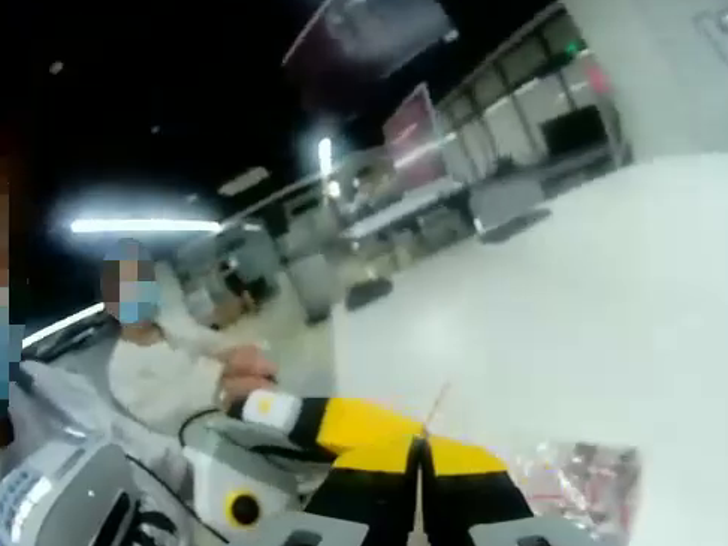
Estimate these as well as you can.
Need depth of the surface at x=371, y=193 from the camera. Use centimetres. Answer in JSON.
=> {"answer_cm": 460.9}
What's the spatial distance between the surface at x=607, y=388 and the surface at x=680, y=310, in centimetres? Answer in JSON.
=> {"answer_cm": 10.8}
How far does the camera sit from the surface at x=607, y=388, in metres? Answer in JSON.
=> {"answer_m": 0.151}
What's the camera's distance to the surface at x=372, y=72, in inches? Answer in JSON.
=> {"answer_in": 26.9}
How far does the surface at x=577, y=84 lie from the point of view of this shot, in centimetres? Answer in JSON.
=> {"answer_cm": 249.1}
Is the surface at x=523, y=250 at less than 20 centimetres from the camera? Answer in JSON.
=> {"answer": false}
